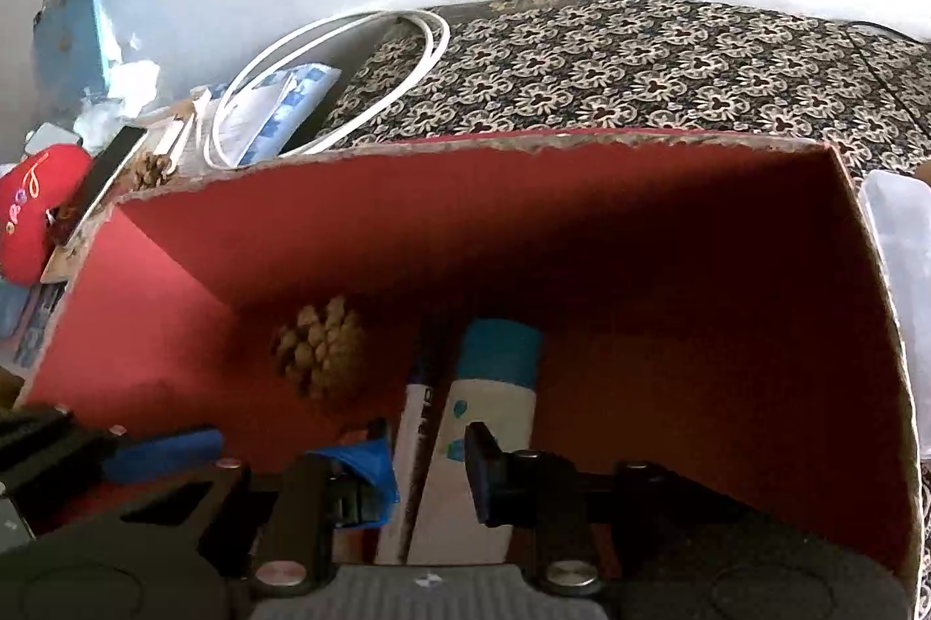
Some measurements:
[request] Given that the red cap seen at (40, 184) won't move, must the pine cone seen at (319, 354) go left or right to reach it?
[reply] left
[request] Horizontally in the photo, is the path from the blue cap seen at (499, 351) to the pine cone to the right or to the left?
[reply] left
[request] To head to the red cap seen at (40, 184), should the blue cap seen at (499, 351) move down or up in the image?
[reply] up
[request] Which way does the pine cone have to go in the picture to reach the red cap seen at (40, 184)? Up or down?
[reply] up
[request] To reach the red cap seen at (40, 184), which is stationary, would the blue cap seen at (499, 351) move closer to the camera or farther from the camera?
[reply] farther
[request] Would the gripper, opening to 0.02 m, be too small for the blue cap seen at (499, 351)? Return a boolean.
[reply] true
